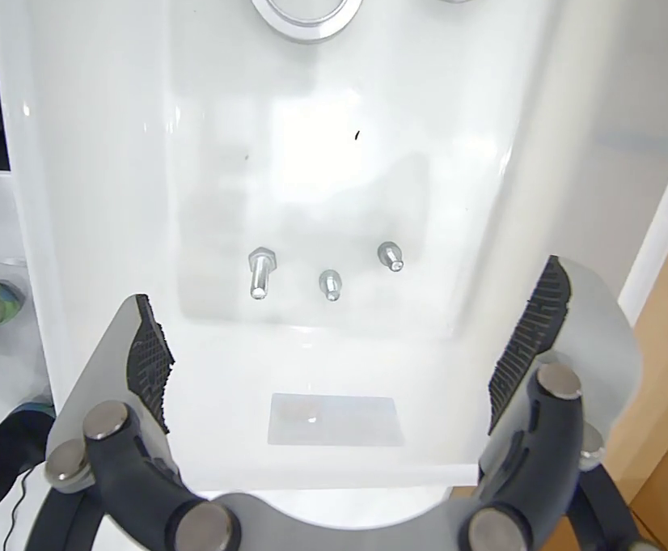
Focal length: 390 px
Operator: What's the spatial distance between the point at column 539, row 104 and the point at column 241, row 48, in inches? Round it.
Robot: 6
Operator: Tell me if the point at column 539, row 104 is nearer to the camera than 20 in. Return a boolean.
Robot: true
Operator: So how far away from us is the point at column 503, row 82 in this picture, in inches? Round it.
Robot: 7
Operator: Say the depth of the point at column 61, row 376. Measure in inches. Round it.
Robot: 5
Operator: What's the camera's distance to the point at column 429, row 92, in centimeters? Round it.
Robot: 18
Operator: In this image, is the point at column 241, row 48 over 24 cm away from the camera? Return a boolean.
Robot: false
